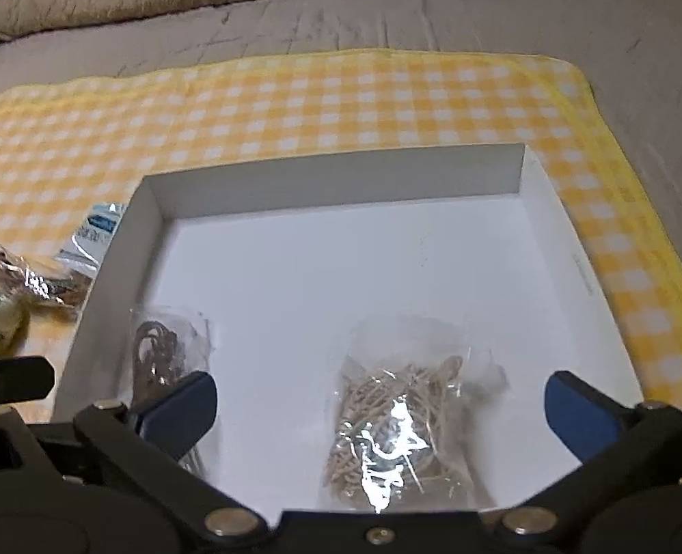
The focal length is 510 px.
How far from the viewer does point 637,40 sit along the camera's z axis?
58.8 centimetres

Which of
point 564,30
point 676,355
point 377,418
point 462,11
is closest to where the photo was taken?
point 377,418

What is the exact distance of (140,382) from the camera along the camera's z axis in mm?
303

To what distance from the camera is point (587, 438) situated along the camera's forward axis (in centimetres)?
10.0

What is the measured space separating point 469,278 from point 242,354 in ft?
0.54

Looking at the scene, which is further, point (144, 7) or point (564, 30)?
point (144, 7)

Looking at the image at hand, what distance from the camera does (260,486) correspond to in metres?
0.27

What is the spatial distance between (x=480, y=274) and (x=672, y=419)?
0.918 ft

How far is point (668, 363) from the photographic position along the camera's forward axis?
279 mm

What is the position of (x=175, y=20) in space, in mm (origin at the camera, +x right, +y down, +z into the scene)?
(-305, -450, 794)

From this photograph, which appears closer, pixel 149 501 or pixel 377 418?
pixel 149 501

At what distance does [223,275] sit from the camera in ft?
1.23

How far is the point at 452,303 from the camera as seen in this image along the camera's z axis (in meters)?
0.34

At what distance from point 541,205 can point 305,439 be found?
23.2 cm

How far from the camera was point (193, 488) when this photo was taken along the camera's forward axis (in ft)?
0.21

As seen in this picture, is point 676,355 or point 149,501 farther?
point 676,355

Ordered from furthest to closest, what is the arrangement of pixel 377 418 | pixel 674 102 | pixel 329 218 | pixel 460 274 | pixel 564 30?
pixel 564 30
pixel 674 102
pixel 329 218
pixel 460 274
pixel 377 418

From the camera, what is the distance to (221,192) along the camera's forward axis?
1.330 feet

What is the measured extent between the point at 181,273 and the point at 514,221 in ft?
0.86

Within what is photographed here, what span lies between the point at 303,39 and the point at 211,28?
192 mm

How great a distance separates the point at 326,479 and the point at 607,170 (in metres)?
0.36

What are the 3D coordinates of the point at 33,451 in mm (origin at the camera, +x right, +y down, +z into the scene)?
(-51, 29, 70)

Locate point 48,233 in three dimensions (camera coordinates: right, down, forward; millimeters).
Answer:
(-293, -39, 446)
